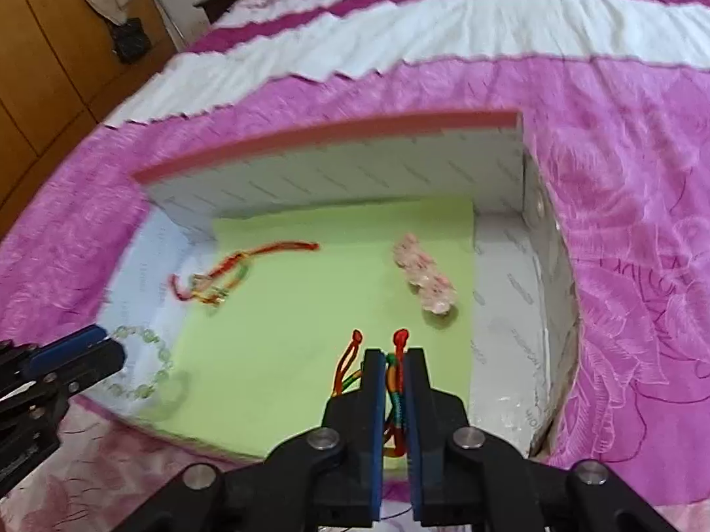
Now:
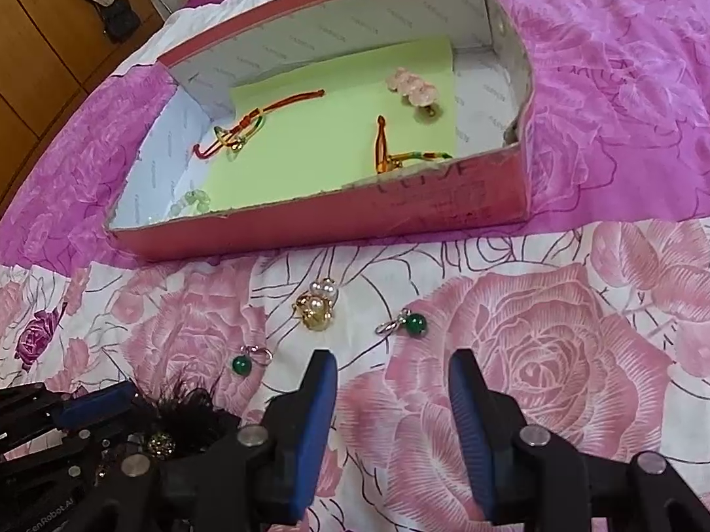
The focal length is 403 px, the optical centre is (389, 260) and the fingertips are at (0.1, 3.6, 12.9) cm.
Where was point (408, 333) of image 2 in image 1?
out of view
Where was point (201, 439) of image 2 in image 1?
out of view
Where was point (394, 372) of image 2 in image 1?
out of view
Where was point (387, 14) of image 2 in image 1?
[400, 169]
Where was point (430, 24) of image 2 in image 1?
[451, 183]
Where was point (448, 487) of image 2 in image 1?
out of view
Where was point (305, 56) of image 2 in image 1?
[299, 199]
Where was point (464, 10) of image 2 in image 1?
[496, 173]
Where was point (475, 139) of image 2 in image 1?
[493, 362]
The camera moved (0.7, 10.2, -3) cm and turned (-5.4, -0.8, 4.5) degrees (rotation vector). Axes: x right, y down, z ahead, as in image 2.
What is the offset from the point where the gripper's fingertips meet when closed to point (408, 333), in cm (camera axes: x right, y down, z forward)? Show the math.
Same point in image 1: out of view, so can't triangulate
Estimated depth: about 17.2 cm
Right of the camera = (x - centre x) * depth / focal length = (408 - 389) * 17.2 / 403 = 0.8 cm
Down from the camera = (y - centre y) * depth / focal length = (333 - 260) * 17.2 / 403 = 3.1 cm
Offset = (right, down, depth) - fingertips = (0.8, 3.1, 17.2) - (0.1, 3.6, 12.9) = (0.7, -0.5, 4.3) cm
Is that point where the fingertips would close? no
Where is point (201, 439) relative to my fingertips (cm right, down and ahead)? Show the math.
Same point in image 1: out of view, so can't triangulate
Estimated depth: about 14.4 cm
Right of the camera: about -7.9 cm
Down from the camera: about 7.5 cm
Offset = (right, down, depth) - fingertips = (-7.9, 7.5, 14.4) - (0.1, 3.6, 12.9) = (-8.0, 3.9, 1.5) cm
Is that point where the fingertips would close? no
